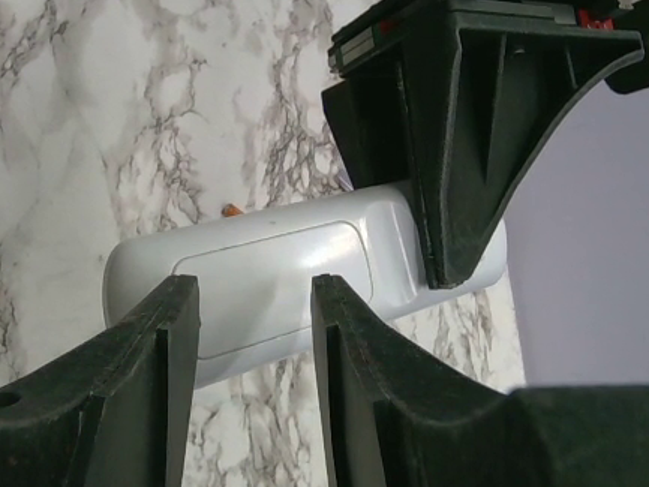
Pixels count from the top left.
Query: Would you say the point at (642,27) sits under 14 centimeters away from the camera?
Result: No
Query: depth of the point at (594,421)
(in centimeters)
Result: Roughly 3.4 centimeters.
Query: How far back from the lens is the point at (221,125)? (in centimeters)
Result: Somewhere near 46.9 centimeters.
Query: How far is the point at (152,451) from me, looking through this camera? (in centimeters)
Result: Approximately 9.1 centimeters.
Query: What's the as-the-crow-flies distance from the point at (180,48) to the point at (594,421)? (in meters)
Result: Close to 0.473 meters.
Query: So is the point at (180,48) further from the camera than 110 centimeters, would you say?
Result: No
